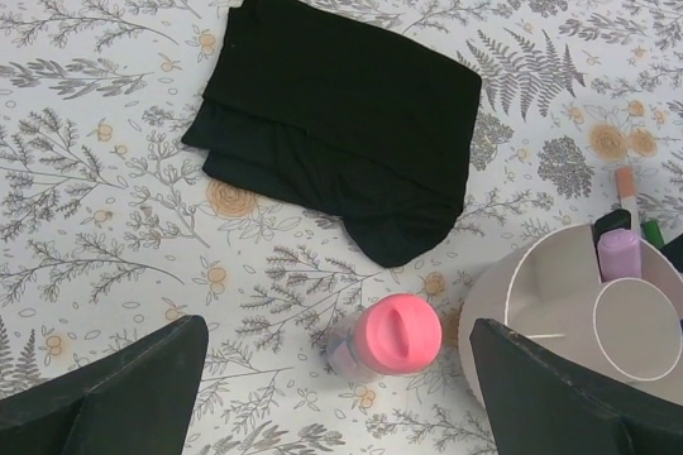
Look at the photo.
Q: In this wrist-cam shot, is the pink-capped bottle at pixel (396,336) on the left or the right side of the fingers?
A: Should be right.
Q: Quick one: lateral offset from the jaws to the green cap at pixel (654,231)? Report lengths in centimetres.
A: 28.6 cm right.
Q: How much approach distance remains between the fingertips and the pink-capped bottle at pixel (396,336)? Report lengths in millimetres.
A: 54 mm forward.
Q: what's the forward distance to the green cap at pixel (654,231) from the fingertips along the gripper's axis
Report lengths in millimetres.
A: 235 mm in the pointing direction.
